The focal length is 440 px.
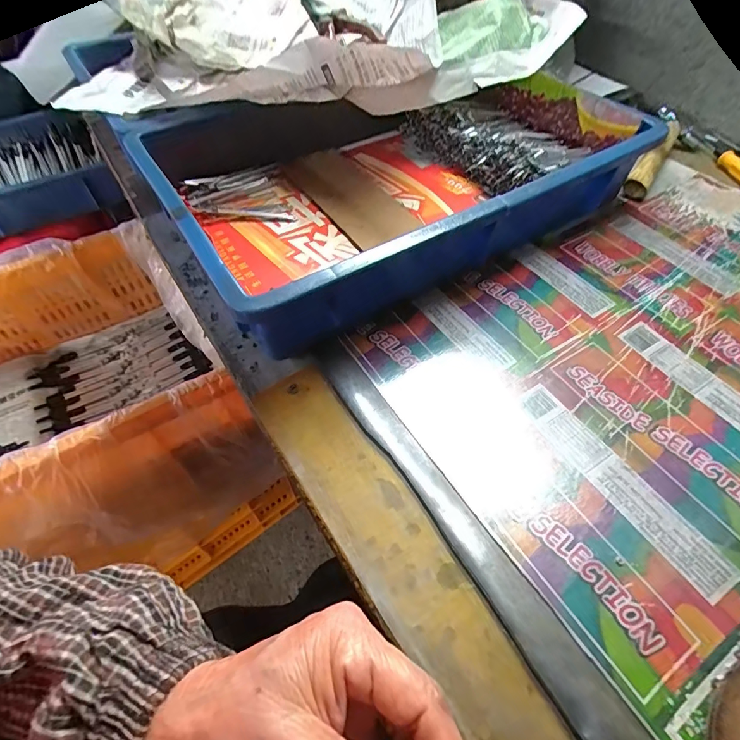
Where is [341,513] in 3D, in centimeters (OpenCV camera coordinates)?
(-1.7, 8.7, 26.6)

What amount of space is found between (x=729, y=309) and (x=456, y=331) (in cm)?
23.0

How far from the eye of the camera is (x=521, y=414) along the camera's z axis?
0.31 meters

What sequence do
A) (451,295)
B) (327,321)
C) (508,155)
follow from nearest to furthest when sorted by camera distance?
1. (327,321)
2. (451,295)
3. (508,155)

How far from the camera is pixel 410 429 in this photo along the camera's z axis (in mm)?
302

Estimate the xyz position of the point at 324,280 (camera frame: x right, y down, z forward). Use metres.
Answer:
(-0.029, -0.058, 0.284)

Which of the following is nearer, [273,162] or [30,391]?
[273,162]

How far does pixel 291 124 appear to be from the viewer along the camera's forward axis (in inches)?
18.04

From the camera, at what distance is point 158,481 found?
21.99 inches

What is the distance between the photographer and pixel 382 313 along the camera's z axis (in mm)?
360

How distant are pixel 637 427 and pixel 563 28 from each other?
1.371ft

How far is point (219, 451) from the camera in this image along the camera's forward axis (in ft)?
1.90

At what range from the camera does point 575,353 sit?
340mm

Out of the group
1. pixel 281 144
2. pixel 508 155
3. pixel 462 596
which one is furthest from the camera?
pixel 281 144

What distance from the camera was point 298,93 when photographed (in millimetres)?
420

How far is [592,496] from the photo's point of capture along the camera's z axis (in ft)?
0.89

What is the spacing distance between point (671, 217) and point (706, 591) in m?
0.36

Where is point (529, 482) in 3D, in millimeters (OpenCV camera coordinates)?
(101, 71, 276)

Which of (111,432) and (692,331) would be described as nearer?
(692,331)

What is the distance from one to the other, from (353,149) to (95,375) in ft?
1.73

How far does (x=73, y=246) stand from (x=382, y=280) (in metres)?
0.54

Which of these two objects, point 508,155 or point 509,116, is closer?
point 508,155

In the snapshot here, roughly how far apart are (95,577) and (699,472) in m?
0.37
